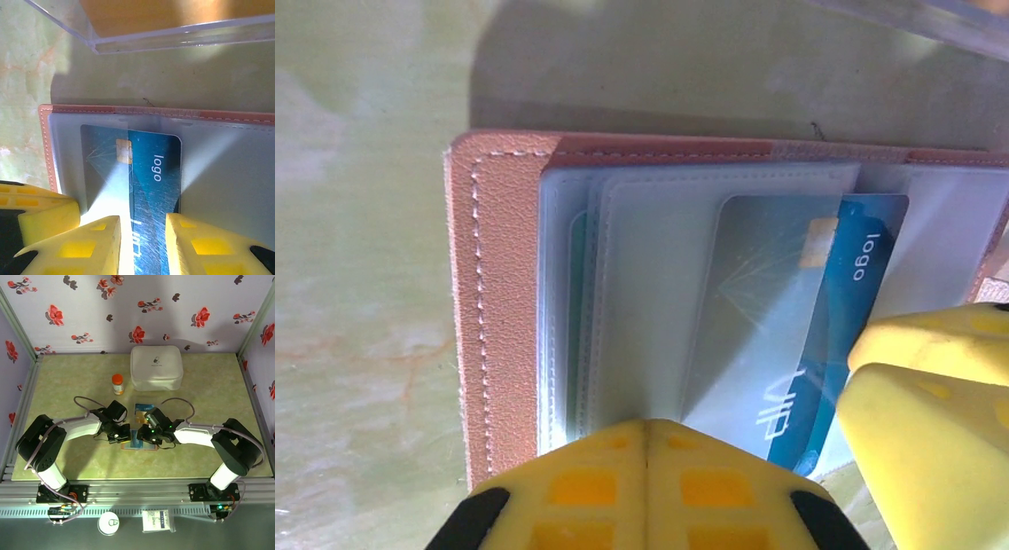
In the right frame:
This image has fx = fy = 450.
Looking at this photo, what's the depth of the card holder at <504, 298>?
7.3 cm
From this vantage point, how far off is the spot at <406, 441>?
8.1 cm
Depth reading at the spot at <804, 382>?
11.2 cm
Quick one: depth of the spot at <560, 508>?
6.1 cm
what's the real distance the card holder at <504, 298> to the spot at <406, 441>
3.4 cm
